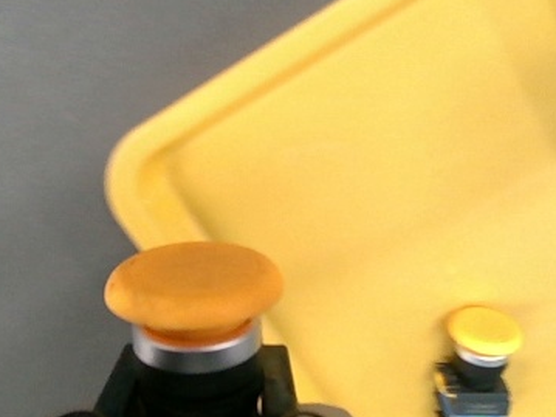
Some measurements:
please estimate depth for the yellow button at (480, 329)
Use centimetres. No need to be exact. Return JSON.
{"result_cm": 33}
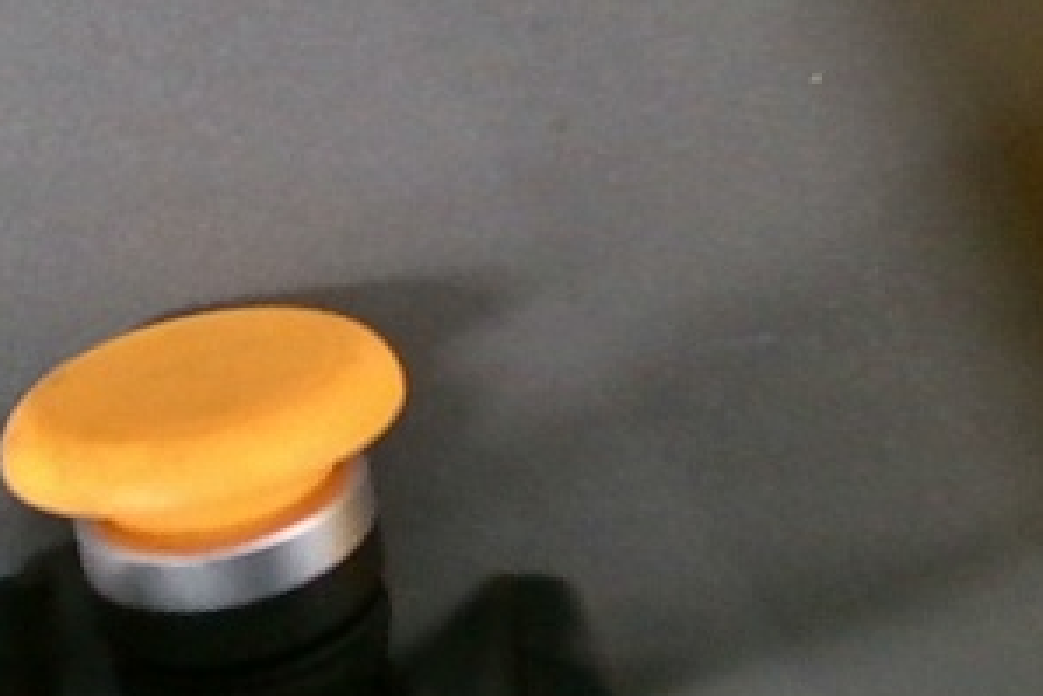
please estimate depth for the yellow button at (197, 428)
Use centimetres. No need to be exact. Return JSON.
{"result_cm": 12}
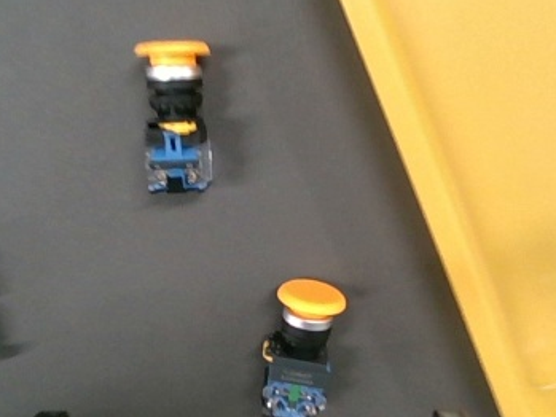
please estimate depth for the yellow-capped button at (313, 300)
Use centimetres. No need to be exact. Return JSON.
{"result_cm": 35}
